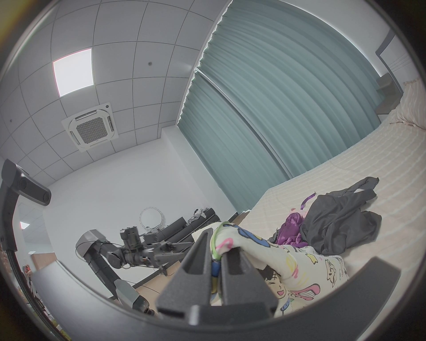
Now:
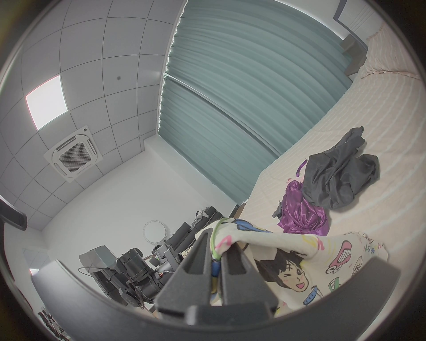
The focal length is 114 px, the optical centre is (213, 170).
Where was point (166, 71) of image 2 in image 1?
[198, 66]
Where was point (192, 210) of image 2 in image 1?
[191, 208]
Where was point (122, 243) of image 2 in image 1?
[118, 221]
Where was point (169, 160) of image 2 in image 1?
[182, 154]
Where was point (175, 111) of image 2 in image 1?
[198, 107]
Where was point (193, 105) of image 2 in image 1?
[217, 106]
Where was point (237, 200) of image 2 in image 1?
[238, 208]
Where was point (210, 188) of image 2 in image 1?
[214, 190]
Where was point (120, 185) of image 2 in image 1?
[129, 165]
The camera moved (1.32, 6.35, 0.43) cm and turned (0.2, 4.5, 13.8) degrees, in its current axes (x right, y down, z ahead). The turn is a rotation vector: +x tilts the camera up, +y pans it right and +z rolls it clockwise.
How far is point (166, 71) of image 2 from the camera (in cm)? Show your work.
Match in image 1: (198, 66)
Lens distortion: too large to triangulate
Depth ~ 168.3 cm
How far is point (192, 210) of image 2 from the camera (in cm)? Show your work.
Match in image 1: (191, 208)
Lens distortion: small
With the camera's turn undone = (191, 208) rotated by (-0.2, -4.5, -13.8) degrees = (192, 214)
Parallax in y = 214 - 210 = 4 px, too small to triangulate
Depth ~ 253.2 cm
